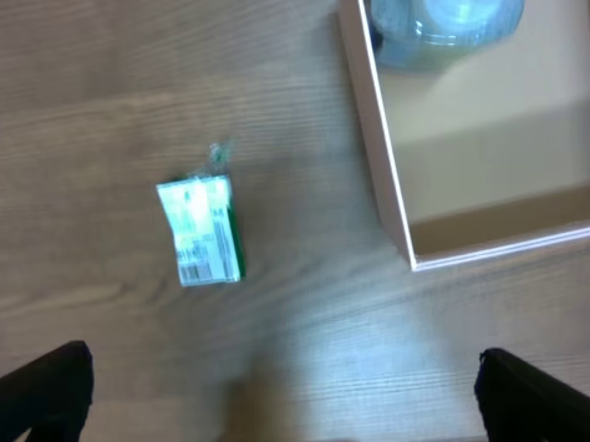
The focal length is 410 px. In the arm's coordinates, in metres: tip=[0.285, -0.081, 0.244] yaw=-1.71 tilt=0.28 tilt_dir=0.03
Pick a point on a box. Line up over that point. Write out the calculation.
Box: at (525, 145)
Spot straight below the gripper: (302, 205)
Offset right in the image: about 0.178 m
Offset up in the image: about 0.052 m
Image right, in the arm's axes = (cos(yaw), sin(yaw)) = (cos(-1.71), sin(-1.71)) = (-0.139, -0.990)
Image up, in the arm's axes = (-sin(yaw), cos(yaw)) = (0.990, -0.139)
Move = offset right * image right + offset up * image up = 0.178 * (-0.139, -0.990) + 0.052 * (0.990, -0.139) = (0.027, -0.183) m
Goal = tip + move = (0.285, -0.081) + (0.027, -0.183) = (0.312, -0.264) m
Distance to move = sqrt(0.027^2 + (-0.183)^2) = 0.185 m
Lined up already (within 0.02 m)? 0.185 >= 0.02, so no
